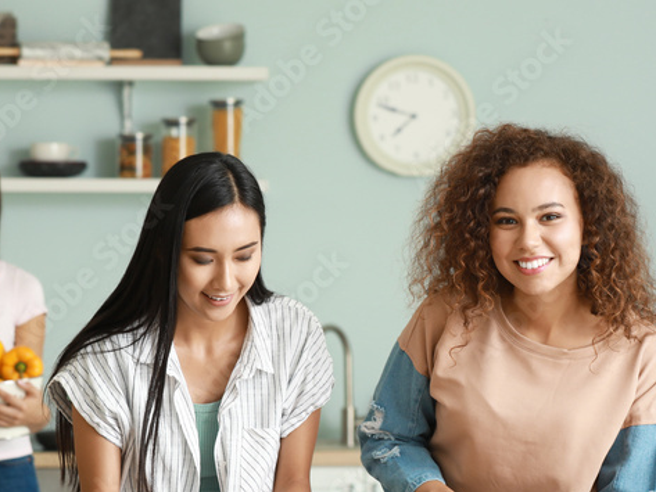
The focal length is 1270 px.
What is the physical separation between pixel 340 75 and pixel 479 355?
2.47 metres

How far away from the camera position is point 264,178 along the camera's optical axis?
4.20 meters

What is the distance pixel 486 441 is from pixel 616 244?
343 millimetres

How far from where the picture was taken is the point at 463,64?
4194 mm

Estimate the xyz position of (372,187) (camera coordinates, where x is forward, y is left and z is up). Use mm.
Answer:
(4191, -147, 190)

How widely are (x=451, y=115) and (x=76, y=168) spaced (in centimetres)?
120

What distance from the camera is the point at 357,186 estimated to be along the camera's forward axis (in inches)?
165

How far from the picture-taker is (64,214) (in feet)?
13.7

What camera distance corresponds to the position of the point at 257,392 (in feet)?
6.05

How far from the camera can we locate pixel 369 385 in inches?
164

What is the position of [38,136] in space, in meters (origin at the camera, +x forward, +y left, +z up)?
(4.14, 0.92, 0.35)

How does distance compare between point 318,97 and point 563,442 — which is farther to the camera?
point 318,97

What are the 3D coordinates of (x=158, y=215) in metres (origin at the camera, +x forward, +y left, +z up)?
(1.81, 0.24, 0.04)

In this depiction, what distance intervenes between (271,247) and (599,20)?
1.31m

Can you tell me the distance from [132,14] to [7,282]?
147 cm

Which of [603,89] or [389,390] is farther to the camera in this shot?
[603,89]

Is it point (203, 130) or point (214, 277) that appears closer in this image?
point (214, 277)

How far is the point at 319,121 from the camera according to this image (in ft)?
13.8

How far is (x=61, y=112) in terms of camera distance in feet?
13.6

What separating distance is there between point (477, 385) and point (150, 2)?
2633 millimetres

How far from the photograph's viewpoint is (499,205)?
180cm
